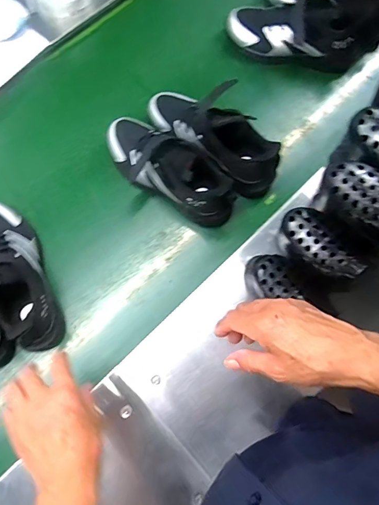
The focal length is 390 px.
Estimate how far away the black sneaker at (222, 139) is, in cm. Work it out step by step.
Edges: (155, 94), (270, 188)
Actual size parallel to the image plane ≈ 25.7 cm
Size in pixels = √((270 - 155)² + (188 - 94)²) = 149 px
Depth = focal length · actual size / size in pixels = 390 · 25.7 / 149 = 67.3 cm
